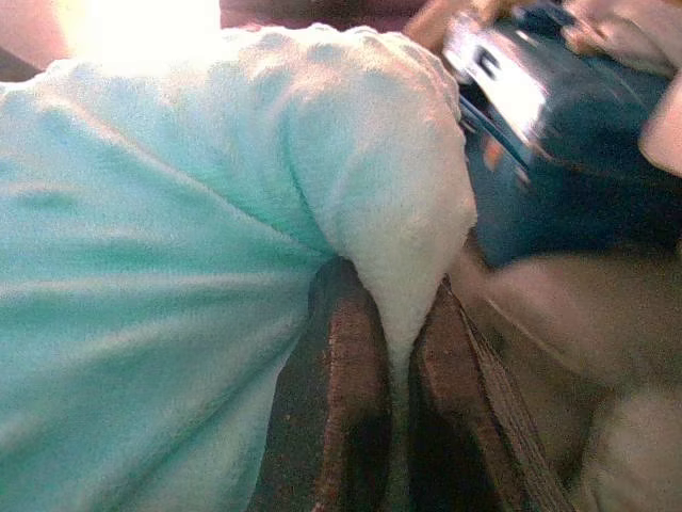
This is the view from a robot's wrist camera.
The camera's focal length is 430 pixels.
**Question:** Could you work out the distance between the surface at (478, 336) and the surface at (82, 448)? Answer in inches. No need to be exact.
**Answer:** The distance from the surface at (478, 336) to the surface at (82, 448) is 3 inches.

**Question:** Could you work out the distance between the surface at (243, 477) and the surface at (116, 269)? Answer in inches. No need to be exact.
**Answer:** The distance from the surface at (243, 477) to the surface at (116, 269) is 2 inches.

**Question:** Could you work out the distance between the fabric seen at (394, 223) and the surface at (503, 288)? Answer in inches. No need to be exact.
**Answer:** The distance from the fabric seen at (394, 223) to the surface at (503, 288) is 20 inches.

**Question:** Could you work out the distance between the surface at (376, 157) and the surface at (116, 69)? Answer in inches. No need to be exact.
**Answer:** The distance from the surface at (376, 157) to the surface at (116, 69) is 3 inches.

